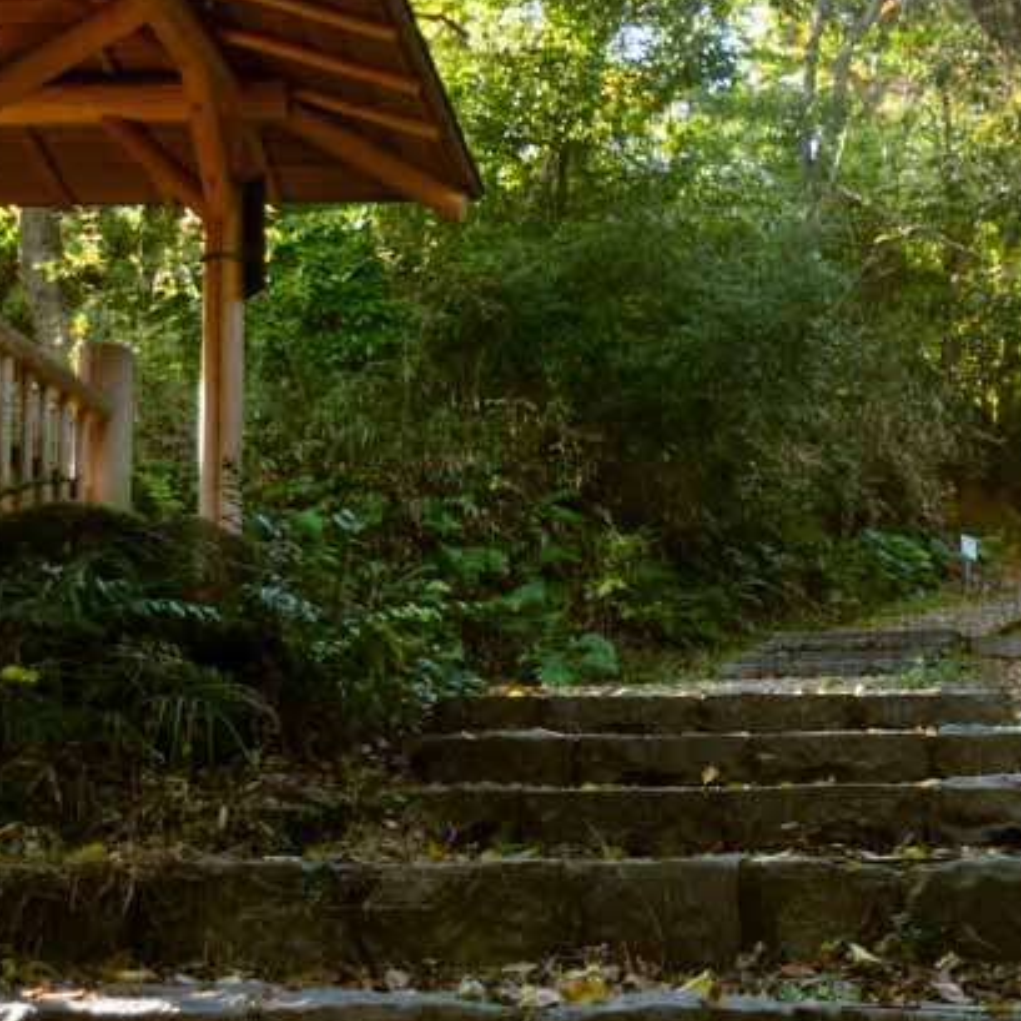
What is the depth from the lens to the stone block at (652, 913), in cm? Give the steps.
Edge pixels: (581, 911), (740, 911)
Physical span parallel to the image plane ≈ 30.8 cm
Span in pixels = 740 - 581 = 159 px
Focal length ≈ 1750 px
Depth = focal length · physical span / span in pixels = 1750 · 30.8 / 159 = 339.0 cm
